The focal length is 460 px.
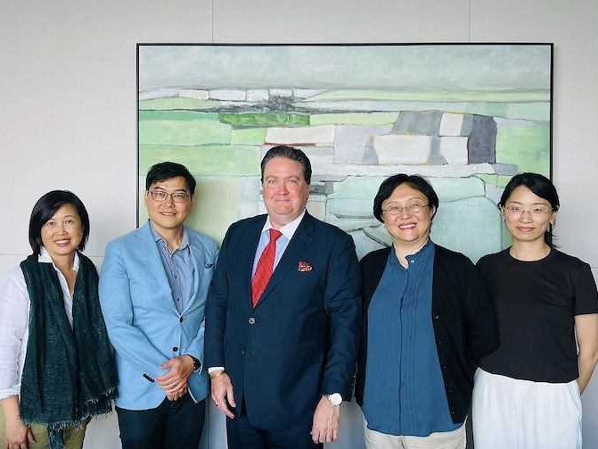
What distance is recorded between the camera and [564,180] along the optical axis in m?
2.87

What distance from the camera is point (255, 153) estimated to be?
288cm

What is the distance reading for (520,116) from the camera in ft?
9.32

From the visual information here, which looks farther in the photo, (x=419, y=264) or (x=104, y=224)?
(x=104, y=224)

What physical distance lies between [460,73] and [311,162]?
105 centimetres

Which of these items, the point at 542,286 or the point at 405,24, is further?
the point at 405,24

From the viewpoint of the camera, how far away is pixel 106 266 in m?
2.24

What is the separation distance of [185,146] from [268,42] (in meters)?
0.83

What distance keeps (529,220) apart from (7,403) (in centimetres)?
249

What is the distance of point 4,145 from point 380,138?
2.38m

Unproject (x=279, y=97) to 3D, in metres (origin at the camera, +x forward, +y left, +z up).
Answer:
(2.86, 0.12, 0.78)

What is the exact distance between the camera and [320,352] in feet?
6.89

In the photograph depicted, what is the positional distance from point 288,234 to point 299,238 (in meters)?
0.07

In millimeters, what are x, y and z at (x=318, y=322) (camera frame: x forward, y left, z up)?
(2102, -88, -443)

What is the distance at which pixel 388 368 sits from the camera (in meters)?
2.04

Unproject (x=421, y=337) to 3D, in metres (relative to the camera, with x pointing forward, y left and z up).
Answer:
(2.01, -0.53, -0.49)

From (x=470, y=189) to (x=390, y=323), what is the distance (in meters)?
1.21

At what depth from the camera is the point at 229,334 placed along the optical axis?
84.4 inches

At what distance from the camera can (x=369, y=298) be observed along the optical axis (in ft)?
7.04

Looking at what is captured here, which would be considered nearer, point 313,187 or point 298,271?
point 298,271

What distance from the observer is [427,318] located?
2.02 metres
